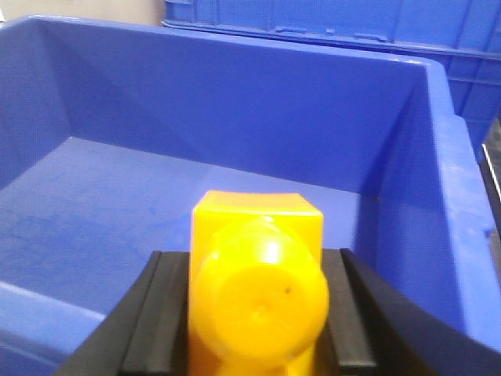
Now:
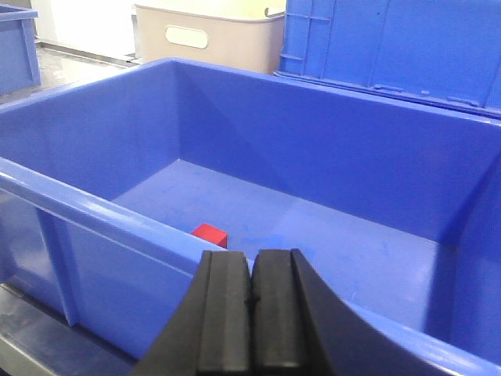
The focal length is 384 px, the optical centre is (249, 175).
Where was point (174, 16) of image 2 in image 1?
out of view
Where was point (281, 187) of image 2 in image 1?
[192, 156]
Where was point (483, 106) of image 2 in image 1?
[392, 40]
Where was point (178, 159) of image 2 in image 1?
[70, 137]
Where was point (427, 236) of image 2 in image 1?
[349, 188]
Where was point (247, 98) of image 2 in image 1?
[134, 57]
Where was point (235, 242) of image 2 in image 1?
[139, 230]
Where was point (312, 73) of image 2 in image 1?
[205, 19]
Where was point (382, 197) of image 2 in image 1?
[299, 153]
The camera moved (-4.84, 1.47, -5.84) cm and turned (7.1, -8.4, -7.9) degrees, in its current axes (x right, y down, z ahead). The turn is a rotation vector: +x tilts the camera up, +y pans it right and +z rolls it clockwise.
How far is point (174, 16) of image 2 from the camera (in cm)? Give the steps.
Same point in image 1: out of view, so can't triangulate
Depth ≈ 59.3 cm
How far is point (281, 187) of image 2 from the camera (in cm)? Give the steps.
Same point in image 1: (192, 156)
Lens distortion: small
Without the rotation = (192, 156) rotated by (-7.1, 8.4, 7.9) degrees = (248, 200)
Disparity in x = 248 - 281 = -33 px
Pixels from centre = 248 - 249 = -1 px
Depth = (focal length * move right - pixels from centre * move ahead) / disparity = (384 * (-4.84) - (-1) * (-5.84)) / (-33) = (-1858.56 - 5.84) / (-33) = -1864.4 / (-33) = 56.5 cm
